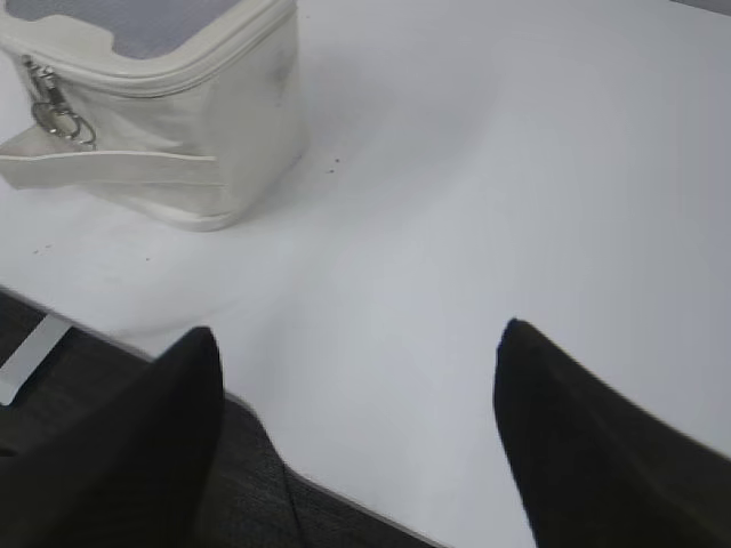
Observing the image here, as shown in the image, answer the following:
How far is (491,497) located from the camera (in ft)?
1.04

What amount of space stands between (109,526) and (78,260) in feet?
1.24

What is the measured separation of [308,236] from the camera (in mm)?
414

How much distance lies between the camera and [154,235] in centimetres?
41.5

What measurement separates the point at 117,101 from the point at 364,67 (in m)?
0.25

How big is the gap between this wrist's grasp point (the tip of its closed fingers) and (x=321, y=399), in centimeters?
23.7

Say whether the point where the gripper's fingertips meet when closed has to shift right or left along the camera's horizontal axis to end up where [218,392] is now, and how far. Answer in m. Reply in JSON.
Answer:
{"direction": "left", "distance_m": 0.029}

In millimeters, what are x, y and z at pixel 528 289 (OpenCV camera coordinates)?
(111, 25, 389)

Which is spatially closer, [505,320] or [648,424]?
[648,424]

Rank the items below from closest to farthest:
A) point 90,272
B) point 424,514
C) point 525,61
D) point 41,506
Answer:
point 41,506 < point 424,514 < point 90,272 < point 525,61

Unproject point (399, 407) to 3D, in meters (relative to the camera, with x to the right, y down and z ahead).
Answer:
(0.019, 0.094, 0.344)

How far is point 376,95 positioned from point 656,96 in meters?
0.24

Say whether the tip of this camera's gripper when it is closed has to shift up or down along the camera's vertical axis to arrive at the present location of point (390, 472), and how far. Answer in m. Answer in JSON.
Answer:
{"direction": "down", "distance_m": 0.100}

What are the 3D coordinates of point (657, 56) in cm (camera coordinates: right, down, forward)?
(26.7, -18.1, 52.1)

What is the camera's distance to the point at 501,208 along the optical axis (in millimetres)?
428

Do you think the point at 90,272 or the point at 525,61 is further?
the point at 525,61

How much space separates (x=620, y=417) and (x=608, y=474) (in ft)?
0.04

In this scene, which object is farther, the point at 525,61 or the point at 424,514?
the point at 525,61

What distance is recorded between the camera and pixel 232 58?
32.1 centimetres

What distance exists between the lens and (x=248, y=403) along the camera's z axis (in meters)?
0.35

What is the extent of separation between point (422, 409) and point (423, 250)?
0.382 feet

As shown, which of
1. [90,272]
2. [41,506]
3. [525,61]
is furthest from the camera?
[525,61]

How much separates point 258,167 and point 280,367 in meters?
0.15

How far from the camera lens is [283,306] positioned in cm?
38.3

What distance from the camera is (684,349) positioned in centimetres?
36.5

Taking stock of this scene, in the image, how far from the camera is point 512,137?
467 millimetres

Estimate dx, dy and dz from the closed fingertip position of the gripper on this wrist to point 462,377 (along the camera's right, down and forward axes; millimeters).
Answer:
(61, 53, 233)
